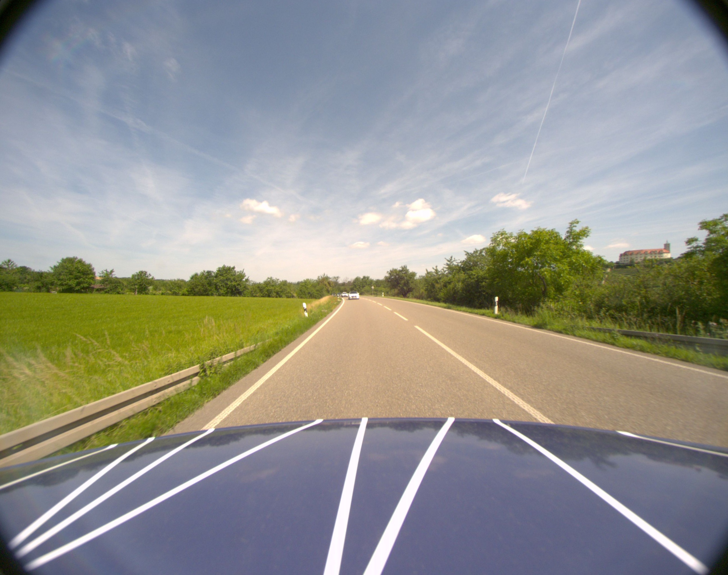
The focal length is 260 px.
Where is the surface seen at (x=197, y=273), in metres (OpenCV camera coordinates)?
(-45.29, -4.62, 68.79)

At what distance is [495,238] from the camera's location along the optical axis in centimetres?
1623

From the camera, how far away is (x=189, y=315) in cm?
2288

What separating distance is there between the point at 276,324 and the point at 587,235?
21311 millimetres

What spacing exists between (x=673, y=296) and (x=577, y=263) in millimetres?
5231

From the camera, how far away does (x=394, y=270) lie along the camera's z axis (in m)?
60.5

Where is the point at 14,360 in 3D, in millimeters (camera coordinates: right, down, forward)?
(-12895, 2567, 9397)

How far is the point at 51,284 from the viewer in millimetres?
54087

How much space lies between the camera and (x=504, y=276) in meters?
16.5

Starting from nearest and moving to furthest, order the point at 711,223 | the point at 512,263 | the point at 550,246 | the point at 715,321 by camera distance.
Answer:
1. the point at 715,321
2. the point at 550,246
3. the point at 512,263
4. the point at 711,223

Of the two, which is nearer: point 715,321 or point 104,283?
point 715,321

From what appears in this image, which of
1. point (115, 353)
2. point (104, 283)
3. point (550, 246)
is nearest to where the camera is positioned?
point (115, 353)

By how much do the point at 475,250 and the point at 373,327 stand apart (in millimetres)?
33555

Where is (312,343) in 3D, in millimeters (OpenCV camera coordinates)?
(-1675, 1679, 8056)

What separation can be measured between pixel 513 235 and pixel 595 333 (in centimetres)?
1035

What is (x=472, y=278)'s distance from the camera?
22.1 meters

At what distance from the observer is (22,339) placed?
12861 millimetres

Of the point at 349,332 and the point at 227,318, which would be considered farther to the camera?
the point at 227,318

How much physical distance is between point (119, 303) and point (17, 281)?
132ft

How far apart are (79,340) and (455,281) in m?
27.3

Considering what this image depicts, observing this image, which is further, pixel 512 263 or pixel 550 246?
pixel 512 263

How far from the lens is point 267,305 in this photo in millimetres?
37021

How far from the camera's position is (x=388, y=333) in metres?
9.28
